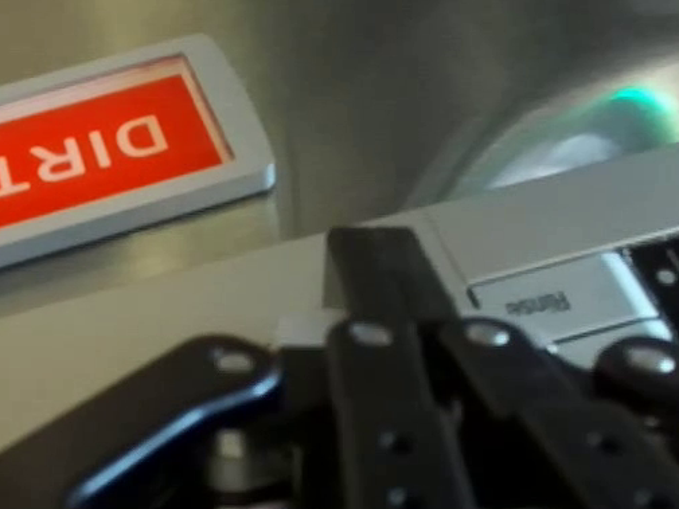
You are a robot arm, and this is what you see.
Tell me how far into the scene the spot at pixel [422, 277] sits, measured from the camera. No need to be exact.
about 0.15m
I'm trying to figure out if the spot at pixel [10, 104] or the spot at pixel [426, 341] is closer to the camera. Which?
the spot at pixel [426, 341]
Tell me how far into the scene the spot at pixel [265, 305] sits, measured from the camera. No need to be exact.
about 0.18m
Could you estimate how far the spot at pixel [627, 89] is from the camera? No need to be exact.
about 0.23m
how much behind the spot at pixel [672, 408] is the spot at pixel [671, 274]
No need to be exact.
about 0.07m
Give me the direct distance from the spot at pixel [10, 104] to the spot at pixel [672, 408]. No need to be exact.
about 0.16m
